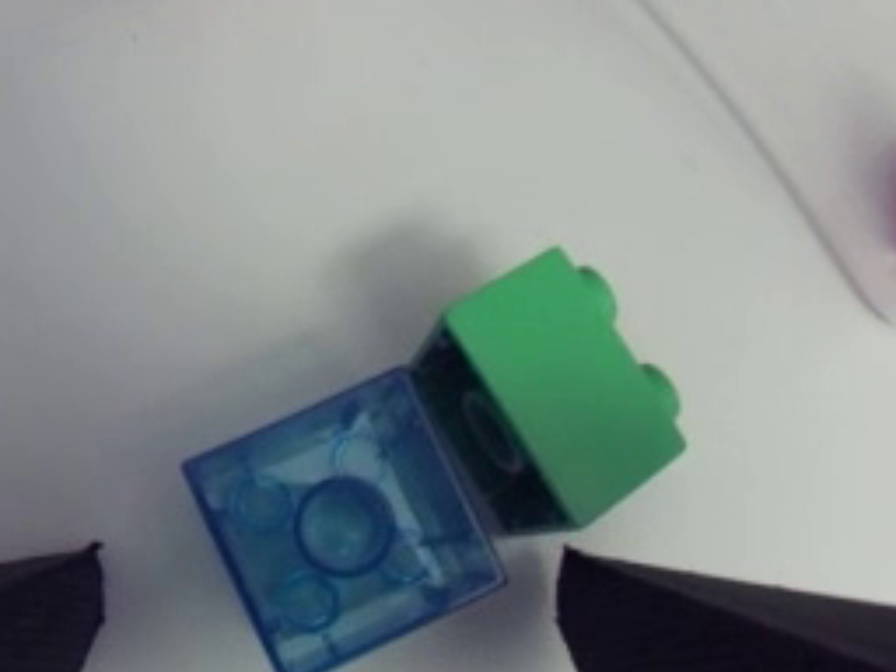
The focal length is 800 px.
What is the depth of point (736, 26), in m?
0.150
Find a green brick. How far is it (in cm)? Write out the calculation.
Location: (554, 411)
Opposite edges: (479, 292), (613, 501)
Apparent size = √((613 - 479)² + (501 - 292)²) = 248 px
Real size ≈ 3.1 cm
Distance = focal length × real size / apparent size = 800 × 3.1 / 248 = 10.0 cm
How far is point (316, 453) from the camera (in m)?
0.101
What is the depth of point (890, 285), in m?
0.138
